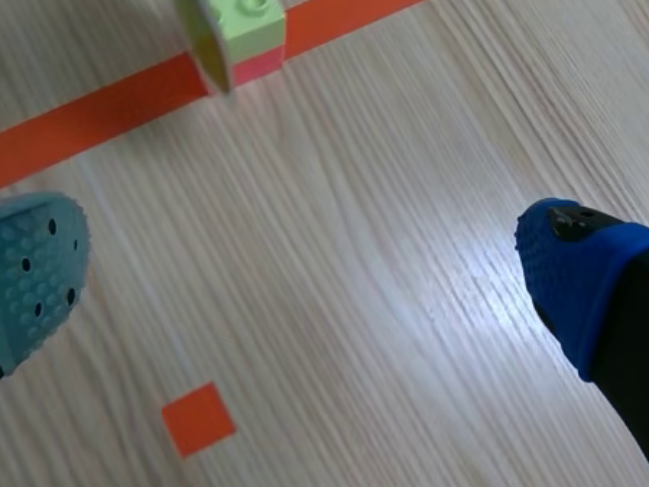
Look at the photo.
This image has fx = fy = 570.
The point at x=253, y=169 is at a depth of 21.8 cm.
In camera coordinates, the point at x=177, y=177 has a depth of 21.5 cm.
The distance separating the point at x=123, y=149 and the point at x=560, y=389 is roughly 19.0 cm.
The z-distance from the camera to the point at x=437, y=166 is 22.5 cm.
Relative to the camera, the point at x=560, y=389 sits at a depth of 21.6 cm.
